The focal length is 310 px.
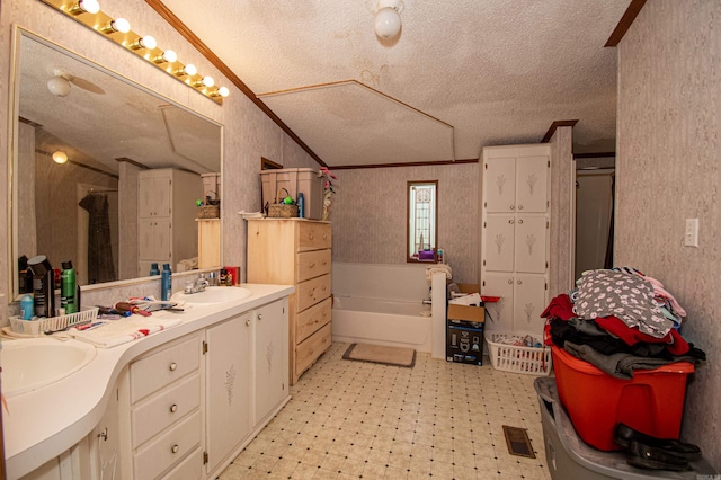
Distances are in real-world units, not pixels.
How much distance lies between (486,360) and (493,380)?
0.42m

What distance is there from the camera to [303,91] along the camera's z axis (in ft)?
8.74

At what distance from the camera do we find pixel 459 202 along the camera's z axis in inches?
160

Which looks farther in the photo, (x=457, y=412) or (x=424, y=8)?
(x=457, y=412)

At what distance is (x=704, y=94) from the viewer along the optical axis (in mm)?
1140

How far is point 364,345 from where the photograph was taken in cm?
341

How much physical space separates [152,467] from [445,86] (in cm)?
284

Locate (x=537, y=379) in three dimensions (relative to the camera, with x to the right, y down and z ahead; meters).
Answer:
(0.91, 0.72, 1.60)

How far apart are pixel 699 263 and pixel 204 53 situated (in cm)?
295

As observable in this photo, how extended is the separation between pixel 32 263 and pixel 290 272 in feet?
4.85

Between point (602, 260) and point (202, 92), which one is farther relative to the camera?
point (602, 260)

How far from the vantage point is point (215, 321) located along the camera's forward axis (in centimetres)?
155

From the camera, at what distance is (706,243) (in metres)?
1.12

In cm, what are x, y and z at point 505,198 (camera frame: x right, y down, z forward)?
(151, -43, 324)

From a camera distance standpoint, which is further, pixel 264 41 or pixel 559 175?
pixel 559 175

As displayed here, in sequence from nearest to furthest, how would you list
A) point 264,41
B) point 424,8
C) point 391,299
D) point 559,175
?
point 424,8, point 264,41, point 559,175, point 391,299

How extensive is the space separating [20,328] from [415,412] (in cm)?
217

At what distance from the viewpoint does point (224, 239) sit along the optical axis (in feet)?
7.97

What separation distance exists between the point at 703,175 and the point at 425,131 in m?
2.38

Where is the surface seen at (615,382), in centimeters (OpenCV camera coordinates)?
(91, 51, 111)

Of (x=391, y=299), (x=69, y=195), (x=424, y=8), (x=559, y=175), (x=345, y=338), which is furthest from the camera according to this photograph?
(x=391, y=299)

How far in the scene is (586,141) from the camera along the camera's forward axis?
3254mm

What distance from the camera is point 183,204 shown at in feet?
6.80
